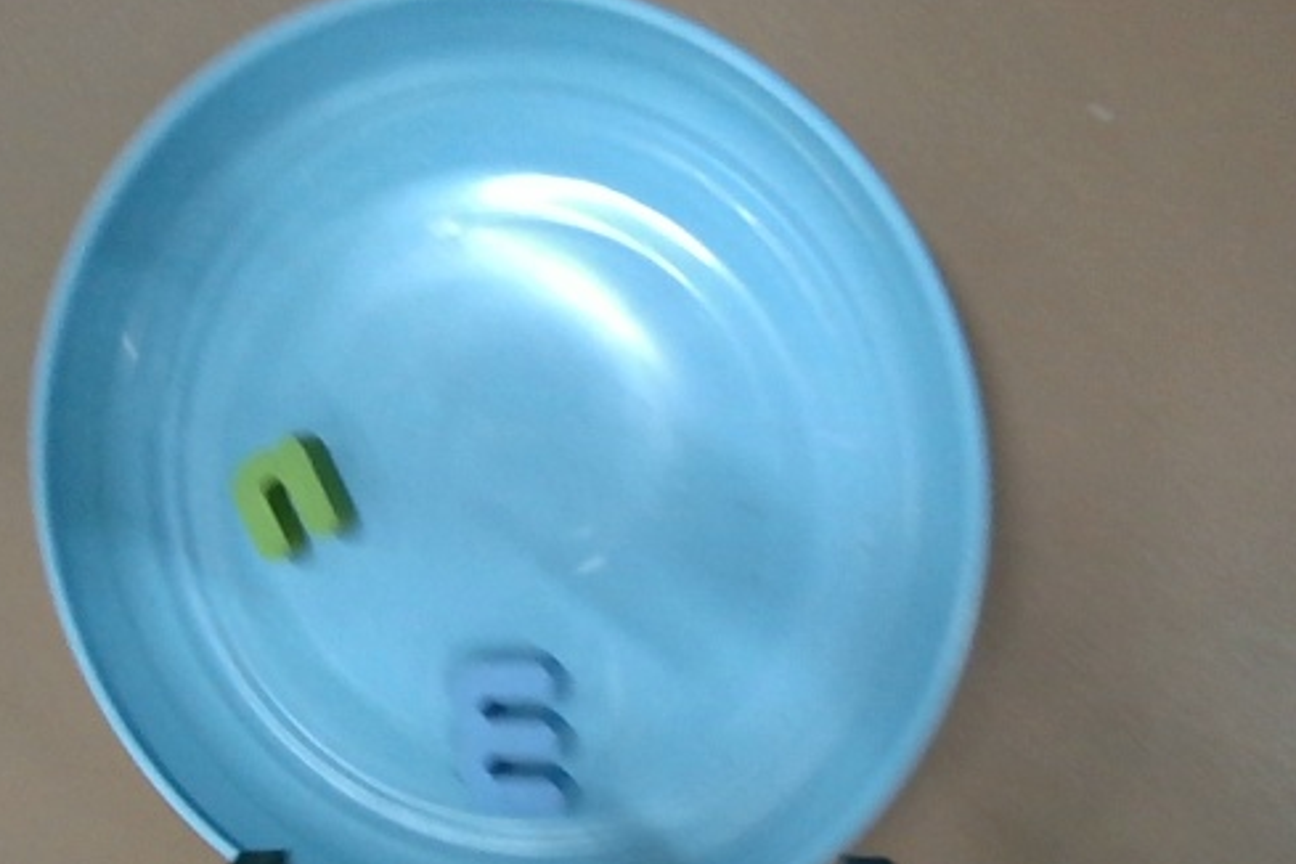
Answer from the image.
Rotating the picture 90 degrees counterclockwise, which would sit farther right, the pale blue letter @ (x=507, y=727) or the green letter @ (x=292, y=494)?
the pale blue letter
Plotting raw top-origin pixel (x, y) centers on a standard y-up chart, which point sits nearer the chart's bottom, the green letter @ (x=292, y=494) or the pale blue letter @ (x=507, y=727)?
the green letter
If the green letter @ (x=292, y=494) is the target, which direction of camera turn would worsen the aim, right or left?
right
On a centred gripper, which side is a bumper pad against the blue plate @ (x=886, y=364) least needed, right or left?
left
If the pale blue letter @ (x=507, y=727) shifted slightly left in the frame, would the horizontal distance between the pale blue letter @ (x=507, y=727) and the green letter @ (x=292, y=494) shrink?
yes
